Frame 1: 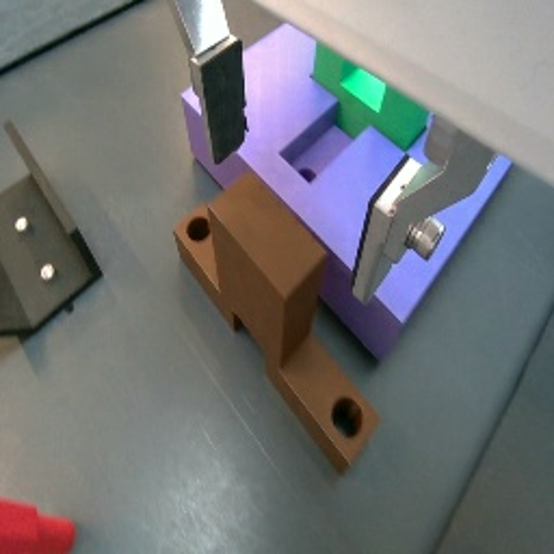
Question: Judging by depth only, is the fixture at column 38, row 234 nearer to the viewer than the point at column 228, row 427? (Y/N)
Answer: N

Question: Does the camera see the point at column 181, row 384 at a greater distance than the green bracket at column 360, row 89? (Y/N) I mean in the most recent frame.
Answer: N

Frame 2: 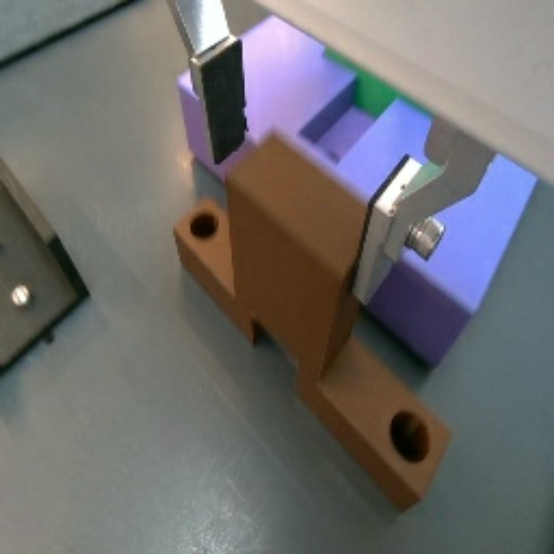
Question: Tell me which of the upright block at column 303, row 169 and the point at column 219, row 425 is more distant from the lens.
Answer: the point at column 219, row 425

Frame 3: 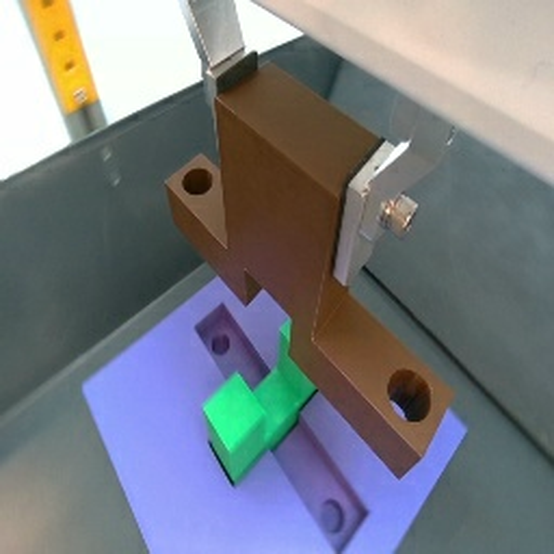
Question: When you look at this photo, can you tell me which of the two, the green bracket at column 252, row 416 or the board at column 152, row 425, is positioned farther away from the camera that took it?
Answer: the board

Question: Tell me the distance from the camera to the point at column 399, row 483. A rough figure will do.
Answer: 252 mm

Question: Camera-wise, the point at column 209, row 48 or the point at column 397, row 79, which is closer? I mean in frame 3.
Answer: the point at column 397, row 79

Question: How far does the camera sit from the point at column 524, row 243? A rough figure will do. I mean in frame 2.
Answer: 254 mm

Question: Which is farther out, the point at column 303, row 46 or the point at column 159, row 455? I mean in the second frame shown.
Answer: the point at column 303, row 46

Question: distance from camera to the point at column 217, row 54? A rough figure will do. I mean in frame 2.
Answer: 141 mm

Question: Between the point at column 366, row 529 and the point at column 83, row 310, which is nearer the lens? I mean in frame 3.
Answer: the point at column 366, row 529

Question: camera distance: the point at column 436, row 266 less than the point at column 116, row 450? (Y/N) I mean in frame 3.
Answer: N

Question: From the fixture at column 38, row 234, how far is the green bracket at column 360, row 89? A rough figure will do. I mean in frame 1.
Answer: 289 mm

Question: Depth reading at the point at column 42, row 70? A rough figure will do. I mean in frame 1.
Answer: 388 mm

